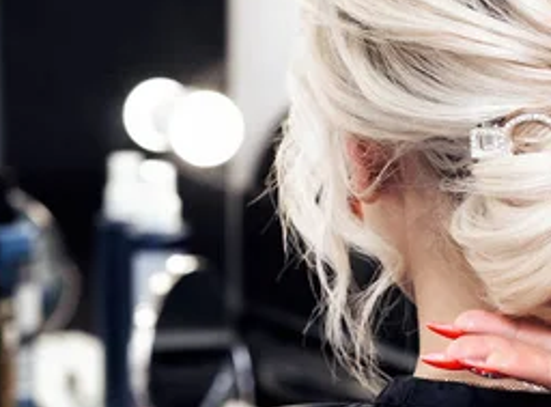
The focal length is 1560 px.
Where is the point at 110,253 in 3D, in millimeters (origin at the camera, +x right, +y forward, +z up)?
(-189, 1800, -57)

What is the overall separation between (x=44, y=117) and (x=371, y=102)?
1.32 m

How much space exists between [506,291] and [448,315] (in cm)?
12

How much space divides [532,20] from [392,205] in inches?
7.6

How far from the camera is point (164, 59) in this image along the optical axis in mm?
2290

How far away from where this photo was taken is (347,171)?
3.29ft

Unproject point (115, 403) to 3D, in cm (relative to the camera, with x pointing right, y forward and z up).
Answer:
(-18, 179, -23)

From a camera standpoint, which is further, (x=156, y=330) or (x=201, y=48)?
(x=201, y=48)

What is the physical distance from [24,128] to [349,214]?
1.18m

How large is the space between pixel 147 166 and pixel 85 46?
432 millimetres

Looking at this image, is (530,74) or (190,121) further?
(190,121)

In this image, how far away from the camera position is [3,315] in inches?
63.9

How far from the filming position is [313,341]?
5.89 feet

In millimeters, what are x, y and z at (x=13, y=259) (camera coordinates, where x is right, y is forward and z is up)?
(-279, 1676, -60)

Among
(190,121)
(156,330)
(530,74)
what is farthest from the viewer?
(190,121)

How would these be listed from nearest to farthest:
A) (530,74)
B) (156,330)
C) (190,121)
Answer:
(530,74), (156,330), (190,121)

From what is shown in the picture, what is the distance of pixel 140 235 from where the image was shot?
5.82 ft

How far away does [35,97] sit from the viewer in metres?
2.17

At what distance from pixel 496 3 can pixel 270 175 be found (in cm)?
90

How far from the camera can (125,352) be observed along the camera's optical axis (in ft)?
5.89

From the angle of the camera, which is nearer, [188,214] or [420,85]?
[420,85]

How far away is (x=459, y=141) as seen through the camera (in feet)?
3.02

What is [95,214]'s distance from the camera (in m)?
2.06
